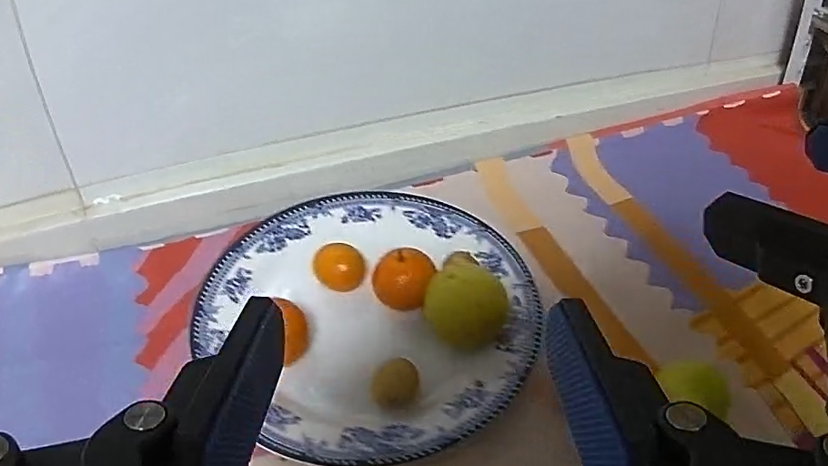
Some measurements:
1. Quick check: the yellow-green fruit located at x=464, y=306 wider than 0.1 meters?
No
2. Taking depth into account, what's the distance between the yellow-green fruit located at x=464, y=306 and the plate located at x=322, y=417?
0.101 meters
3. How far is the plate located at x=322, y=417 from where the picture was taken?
0.282 meters
